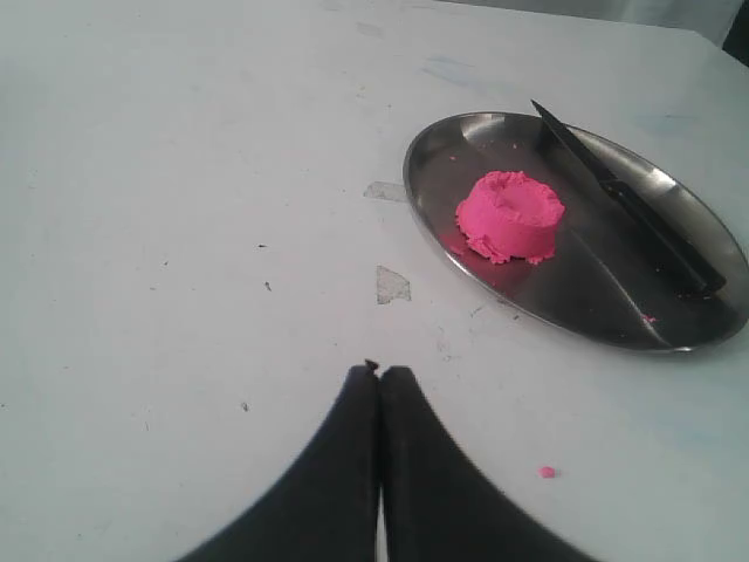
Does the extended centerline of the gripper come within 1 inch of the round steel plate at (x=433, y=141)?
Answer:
No.
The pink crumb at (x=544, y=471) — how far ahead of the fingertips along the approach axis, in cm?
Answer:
Roughly 11.8 centimeters.
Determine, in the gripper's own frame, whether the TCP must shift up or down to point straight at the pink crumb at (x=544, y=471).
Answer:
Down.
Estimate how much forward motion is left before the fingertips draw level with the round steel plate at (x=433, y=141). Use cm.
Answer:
Roughly 35.9 centimeters.
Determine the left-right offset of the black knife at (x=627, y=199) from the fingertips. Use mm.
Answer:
182 millimeters to the right.
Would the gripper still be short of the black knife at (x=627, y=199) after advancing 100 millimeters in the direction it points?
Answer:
Yes.
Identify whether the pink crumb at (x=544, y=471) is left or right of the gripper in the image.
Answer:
Right.
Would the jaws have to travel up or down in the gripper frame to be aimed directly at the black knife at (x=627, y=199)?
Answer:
Down.
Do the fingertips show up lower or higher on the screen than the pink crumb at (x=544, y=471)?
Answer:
Higher.
